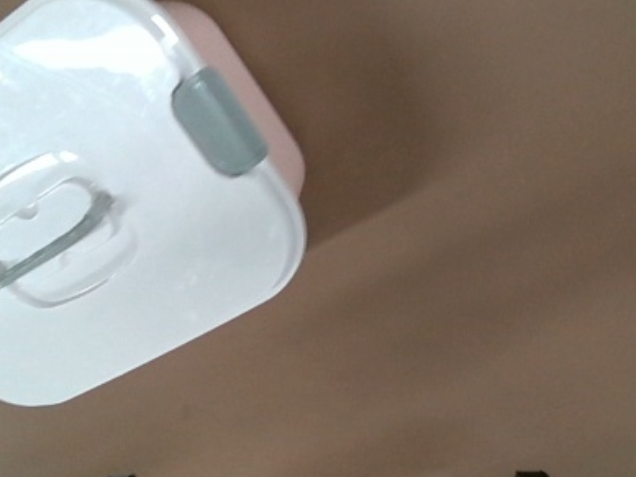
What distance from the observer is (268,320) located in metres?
0.651

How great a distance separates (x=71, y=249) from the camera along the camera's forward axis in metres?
0.466

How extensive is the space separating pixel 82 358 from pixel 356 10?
34.7 cm

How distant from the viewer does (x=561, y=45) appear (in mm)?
482

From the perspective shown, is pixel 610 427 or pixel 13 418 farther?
pixel 13 418

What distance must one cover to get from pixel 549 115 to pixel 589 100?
0.106ft

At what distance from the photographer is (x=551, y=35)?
0.480m

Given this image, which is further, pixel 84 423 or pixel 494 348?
pixel 84 423

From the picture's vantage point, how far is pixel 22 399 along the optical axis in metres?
0.541

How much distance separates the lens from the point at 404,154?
1.791 feet

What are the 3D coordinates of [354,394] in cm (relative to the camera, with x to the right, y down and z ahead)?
(4.0, 16.7, 67.3)

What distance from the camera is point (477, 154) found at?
533 mm

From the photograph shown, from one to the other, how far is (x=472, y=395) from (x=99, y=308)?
377 millimetres

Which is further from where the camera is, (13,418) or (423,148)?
(13,418)

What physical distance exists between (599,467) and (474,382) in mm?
176

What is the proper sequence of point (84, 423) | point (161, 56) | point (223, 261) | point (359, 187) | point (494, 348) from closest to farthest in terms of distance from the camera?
point (161, 56)
point (223, 261)
point (359, 187)
point (494, 348)
point (84, 423)

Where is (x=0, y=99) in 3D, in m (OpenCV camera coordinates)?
(-0.200, -0.088, 0.419)

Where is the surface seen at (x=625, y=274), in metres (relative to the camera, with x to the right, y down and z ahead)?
(0.279, 0.033, 0.554)

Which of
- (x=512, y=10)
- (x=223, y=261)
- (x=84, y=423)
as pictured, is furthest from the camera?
(x=84, y=423)

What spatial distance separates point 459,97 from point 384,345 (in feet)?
0.852

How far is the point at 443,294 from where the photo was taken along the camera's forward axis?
23.58 inches

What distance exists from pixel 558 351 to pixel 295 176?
31.2 centimetres

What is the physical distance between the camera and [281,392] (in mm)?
690
